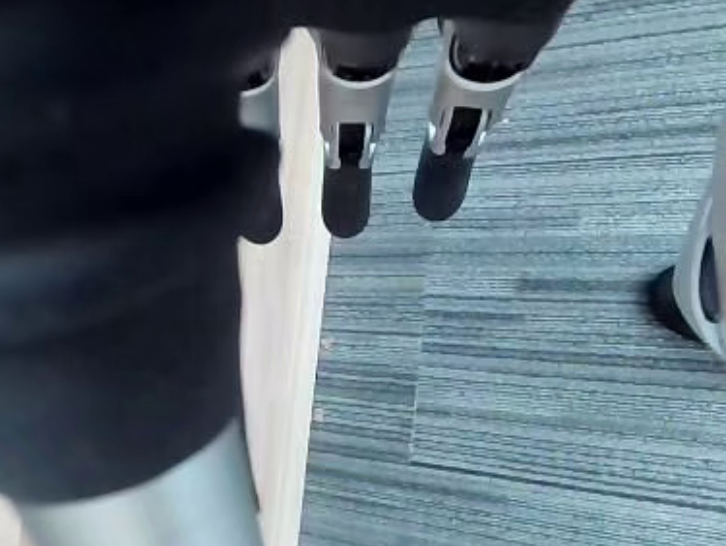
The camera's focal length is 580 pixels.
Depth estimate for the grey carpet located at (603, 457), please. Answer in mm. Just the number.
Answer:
556
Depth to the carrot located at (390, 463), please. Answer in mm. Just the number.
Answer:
not in this picture
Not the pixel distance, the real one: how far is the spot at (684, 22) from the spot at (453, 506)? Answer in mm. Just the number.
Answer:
499
